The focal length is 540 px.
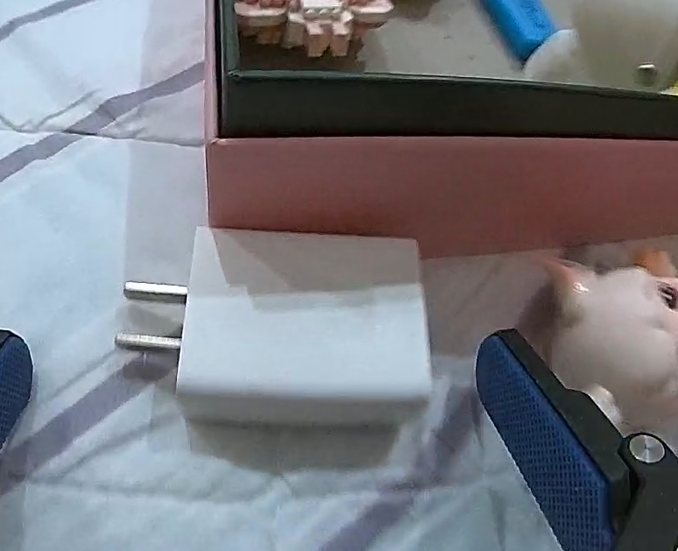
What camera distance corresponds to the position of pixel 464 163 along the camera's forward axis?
0.11 metres

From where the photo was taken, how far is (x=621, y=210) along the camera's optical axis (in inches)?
5.54

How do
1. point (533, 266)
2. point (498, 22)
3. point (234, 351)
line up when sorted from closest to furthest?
point (234, 351) < point (533, 266) < point (498, 22)

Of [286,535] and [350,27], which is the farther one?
[350,27]

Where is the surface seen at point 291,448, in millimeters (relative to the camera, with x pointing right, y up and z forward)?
(-9, -37, 112)

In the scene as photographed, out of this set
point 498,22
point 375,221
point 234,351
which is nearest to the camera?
point 234,351

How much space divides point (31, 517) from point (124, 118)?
0.11 meters

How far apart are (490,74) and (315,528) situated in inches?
6.16

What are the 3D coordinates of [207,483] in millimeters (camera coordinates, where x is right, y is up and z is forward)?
(-25, -44, 104)

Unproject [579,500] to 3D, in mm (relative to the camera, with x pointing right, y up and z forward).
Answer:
(39, -37, 75)

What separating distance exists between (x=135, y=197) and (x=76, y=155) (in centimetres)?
2.4

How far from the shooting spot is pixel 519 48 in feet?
0.61

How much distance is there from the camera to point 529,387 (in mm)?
96

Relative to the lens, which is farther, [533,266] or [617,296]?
[533,266]

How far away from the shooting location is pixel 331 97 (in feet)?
0.30

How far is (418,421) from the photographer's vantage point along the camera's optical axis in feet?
0.40

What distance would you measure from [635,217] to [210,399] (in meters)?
0.13

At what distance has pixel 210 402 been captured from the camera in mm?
100

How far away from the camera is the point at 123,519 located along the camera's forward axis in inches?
3.79

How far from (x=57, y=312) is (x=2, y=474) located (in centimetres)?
4.1

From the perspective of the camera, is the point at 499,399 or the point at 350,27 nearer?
the point at 499,399

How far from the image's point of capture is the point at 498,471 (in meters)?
0.12

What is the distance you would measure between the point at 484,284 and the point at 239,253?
0.221 ft
